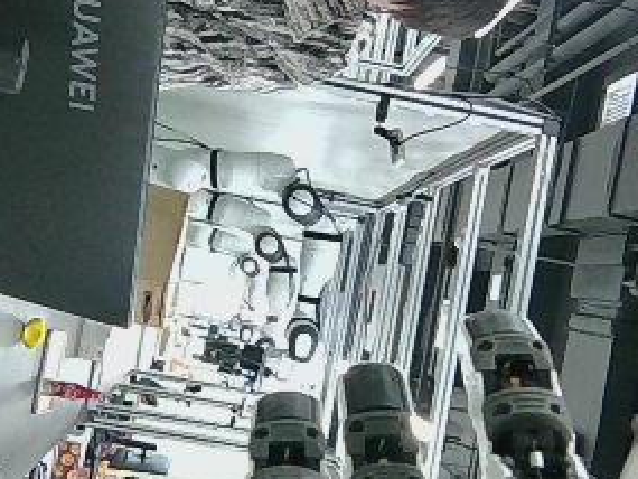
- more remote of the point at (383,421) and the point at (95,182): the point at (95,182)
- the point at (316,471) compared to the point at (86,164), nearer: the point at (316,471)
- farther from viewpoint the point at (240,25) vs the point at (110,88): the point at (240,25)
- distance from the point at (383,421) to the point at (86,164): 22.6 inches
